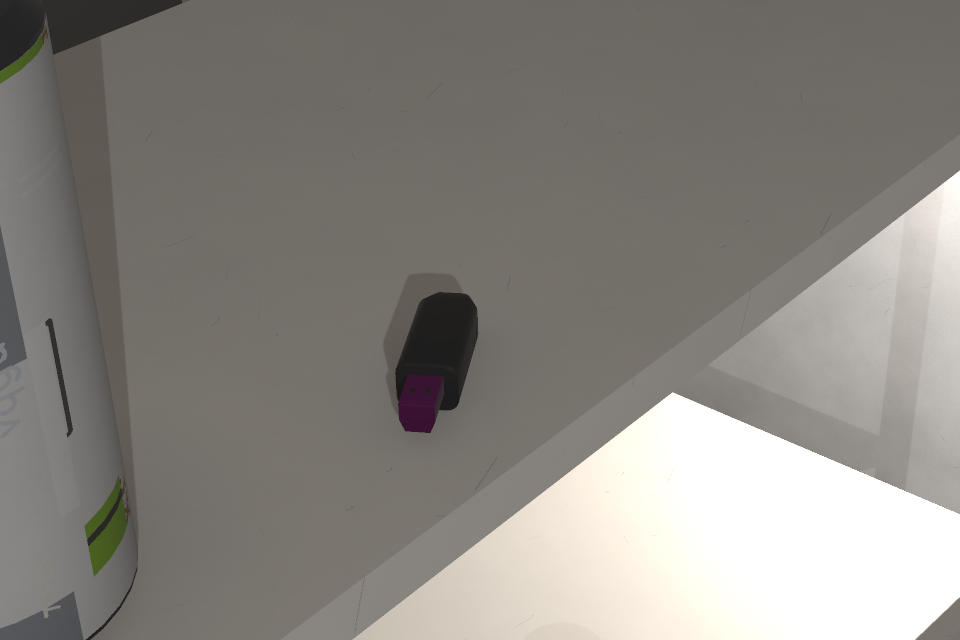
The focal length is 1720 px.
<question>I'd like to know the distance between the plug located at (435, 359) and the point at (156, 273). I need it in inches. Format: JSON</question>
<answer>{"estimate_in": 3.8}</answer>
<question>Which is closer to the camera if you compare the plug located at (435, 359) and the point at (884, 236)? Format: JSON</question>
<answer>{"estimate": "plug located at (435, 359)"}</answer>
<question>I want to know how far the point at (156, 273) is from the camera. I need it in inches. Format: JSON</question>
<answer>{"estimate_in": 17.4}</answer>
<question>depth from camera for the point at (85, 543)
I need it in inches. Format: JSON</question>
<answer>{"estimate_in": 12.3}</answer>
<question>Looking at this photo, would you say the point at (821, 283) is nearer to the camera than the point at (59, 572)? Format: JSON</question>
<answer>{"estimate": false}</answer>
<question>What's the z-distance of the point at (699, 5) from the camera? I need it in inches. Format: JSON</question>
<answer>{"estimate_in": 23.1}</answer>
